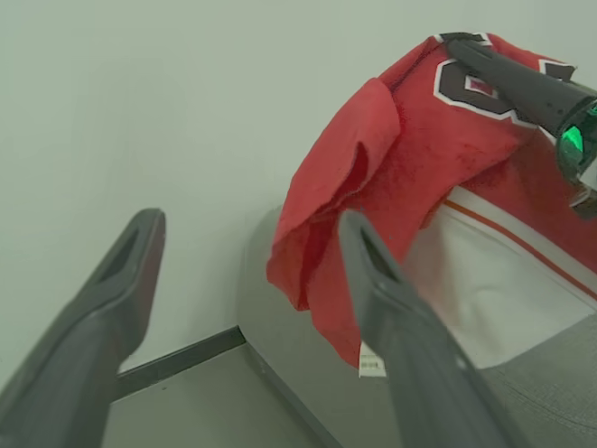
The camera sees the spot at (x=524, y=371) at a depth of 459 mm.
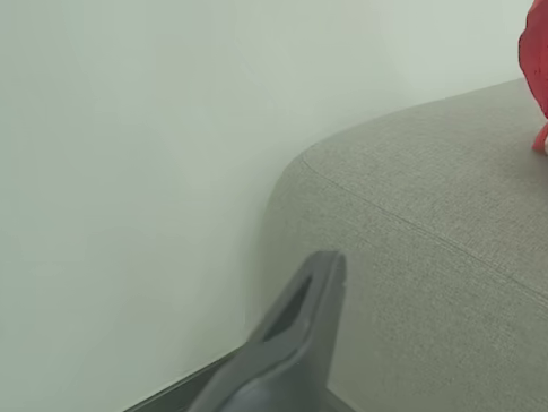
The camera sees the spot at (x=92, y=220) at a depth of 590 mm.
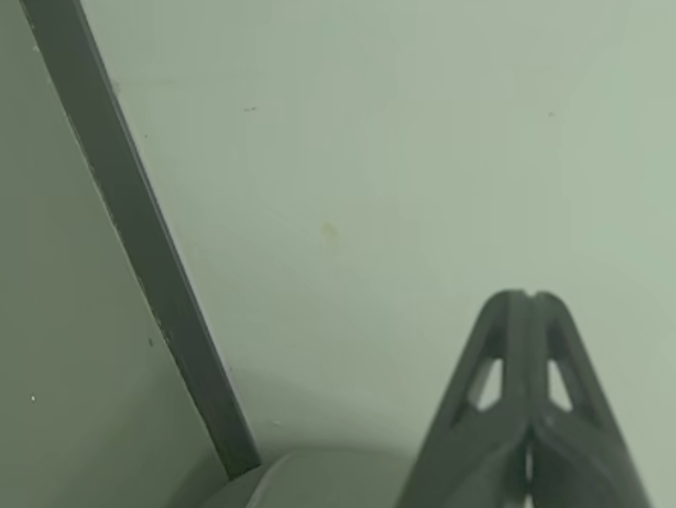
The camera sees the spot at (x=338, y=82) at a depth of 668 mm.
